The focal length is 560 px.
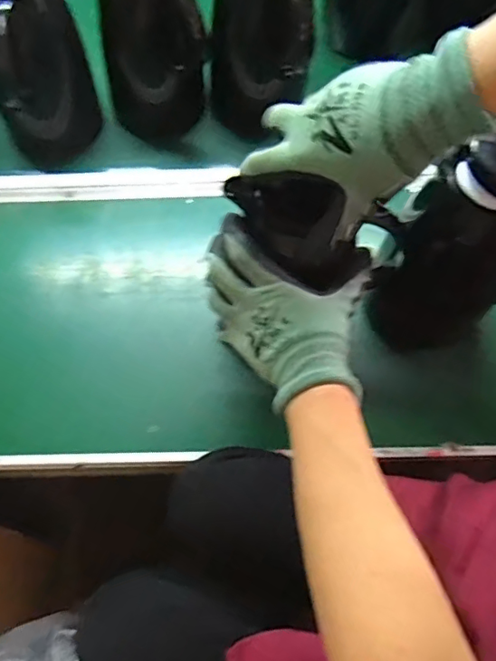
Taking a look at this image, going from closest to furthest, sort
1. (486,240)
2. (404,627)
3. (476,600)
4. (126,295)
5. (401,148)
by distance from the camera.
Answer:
1. (404,627)
2. (401,148)
3. (476,600)
4. (486,240)
5. (126,295)

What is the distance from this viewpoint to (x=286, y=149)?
39.4 centimetres

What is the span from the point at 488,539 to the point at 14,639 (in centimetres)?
48.7

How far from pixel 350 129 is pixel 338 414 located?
0.601 feet

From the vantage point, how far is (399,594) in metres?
0.291

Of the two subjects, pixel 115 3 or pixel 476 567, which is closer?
pixel 476 567

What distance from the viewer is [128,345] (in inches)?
25.16

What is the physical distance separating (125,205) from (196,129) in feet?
0.490

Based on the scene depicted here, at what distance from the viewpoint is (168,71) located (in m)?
0.734

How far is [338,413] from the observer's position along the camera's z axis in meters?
0.388

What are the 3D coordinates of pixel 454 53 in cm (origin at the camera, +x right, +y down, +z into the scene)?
(11.1, -14.9, 32.7)

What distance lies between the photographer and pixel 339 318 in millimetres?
457

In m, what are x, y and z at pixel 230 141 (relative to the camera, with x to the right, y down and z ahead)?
(-0.026, -0.250, 0.766)

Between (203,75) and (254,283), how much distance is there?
0.399 metres

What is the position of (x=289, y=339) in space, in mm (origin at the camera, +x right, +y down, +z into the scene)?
(31, 8, 442)

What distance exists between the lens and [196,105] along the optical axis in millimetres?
757

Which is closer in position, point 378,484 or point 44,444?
point 378,484

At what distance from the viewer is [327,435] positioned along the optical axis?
370mm

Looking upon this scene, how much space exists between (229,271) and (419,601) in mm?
282

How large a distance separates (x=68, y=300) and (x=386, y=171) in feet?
1.432

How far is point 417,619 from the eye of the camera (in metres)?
0.282

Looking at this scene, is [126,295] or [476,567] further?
[126,295]

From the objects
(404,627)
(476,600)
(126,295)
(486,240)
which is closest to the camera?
(404,627)
